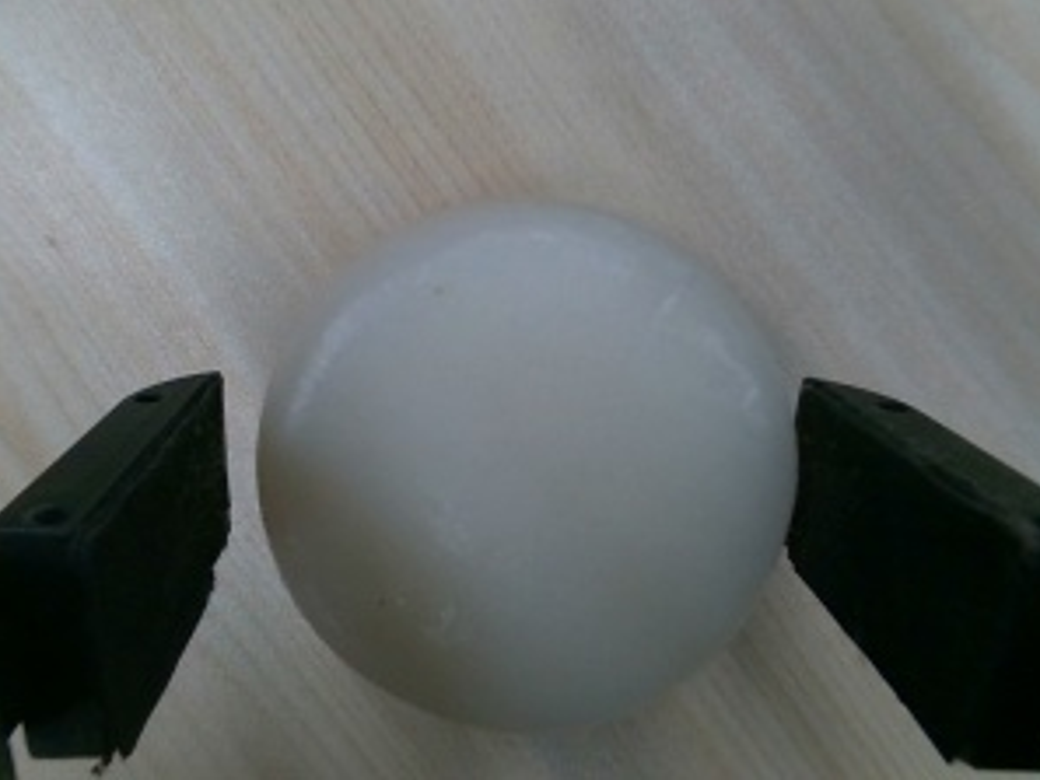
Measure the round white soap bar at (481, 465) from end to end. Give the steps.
Physical size ≈ 5.5 cm
Endpoints: (260, 465), (793, 465)
Apparent size = 793 − 260 = 533 px
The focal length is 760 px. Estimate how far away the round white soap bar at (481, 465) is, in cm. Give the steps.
Depth = focal length × physical size ÷ apparent size = 760 × 5.5 ÷ 533 = 7.8 cm
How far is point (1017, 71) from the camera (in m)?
0.110
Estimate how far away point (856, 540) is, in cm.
8.2
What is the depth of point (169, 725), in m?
0.130
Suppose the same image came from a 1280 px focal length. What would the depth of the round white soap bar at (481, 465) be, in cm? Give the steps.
Depth = focal length × physical size ÷ apparent size = 1280 × 5.5 ÷ 533 = 13.2 cm
